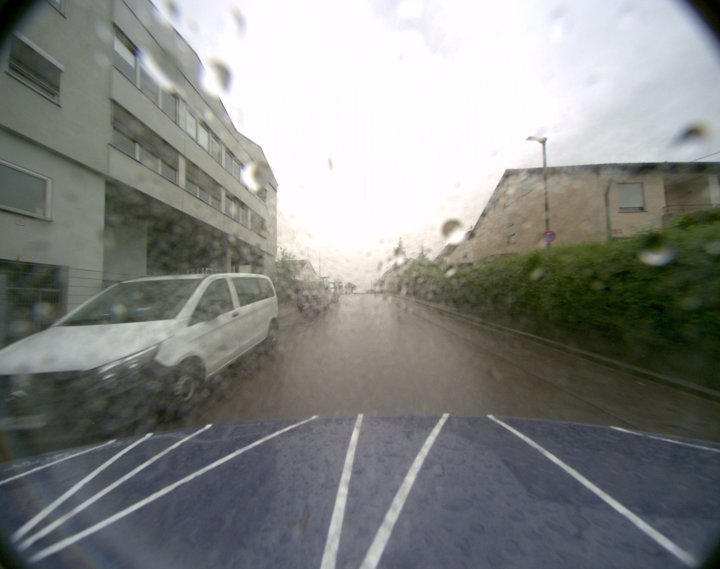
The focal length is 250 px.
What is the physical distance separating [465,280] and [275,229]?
22881 mm

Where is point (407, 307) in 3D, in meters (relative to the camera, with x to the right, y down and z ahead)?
(3.07, 1.36, 17.00)

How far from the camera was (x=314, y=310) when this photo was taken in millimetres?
16793

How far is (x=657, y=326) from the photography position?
5313 mm

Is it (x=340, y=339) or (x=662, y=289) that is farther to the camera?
(x=340, y=339)

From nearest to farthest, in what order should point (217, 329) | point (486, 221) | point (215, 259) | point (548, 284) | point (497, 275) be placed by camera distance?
1. point (217, 329)
2. point (548, 284)
3. point (497, 275)
4. point (486, 221)
5. point (215, 259)

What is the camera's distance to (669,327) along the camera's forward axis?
4.95 metres

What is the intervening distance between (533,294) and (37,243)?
16600mm

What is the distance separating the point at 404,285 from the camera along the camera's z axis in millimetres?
34837

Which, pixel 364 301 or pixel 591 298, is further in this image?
pixel 364 301

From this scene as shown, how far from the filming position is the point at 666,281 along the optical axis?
4.94 m

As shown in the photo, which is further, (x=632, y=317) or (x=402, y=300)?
(x=402, y=300)

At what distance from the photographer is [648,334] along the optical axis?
18.7 ft

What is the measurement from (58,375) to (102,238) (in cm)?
1131

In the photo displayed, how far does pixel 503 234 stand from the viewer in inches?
717

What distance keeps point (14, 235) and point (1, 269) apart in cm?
170

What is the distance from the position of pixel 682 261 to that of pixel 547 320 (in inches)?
174

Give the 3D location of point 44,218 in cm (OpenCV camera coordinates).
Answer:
(-1062, -229, 848)

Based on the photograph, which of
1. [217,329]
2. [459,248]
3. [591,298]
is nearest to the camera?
[217,329]

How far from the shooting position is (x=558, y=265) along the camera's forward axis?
7715 mm

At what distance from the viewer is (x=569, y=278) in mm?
7035

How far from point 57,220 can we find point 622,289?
670 inches

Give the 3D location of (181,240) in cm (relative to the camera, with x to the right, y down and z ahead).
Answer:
(-1470, -384, 2062)
